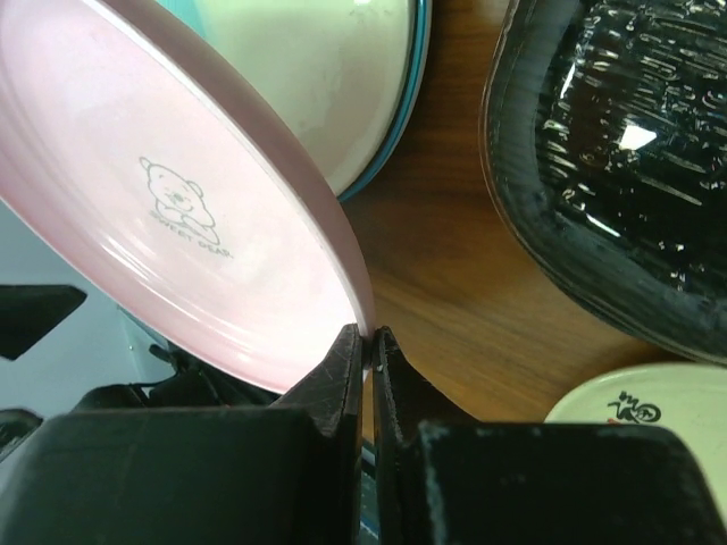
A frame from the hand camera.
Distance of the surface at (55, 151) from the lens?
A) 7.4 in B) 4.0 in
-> A)
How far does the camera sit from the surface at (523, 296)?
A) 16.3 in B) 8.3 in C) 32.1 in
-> B)
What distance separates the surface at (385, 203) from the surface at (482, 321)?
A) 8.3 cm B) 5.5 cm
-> A)
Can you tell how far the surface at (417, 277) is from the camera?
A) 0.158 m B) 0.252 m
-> B)
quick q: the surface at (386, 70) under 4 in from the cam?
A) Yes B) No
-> B)
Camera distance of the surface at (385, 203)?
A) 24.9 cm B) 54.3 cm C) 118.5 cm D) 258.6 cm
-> A)
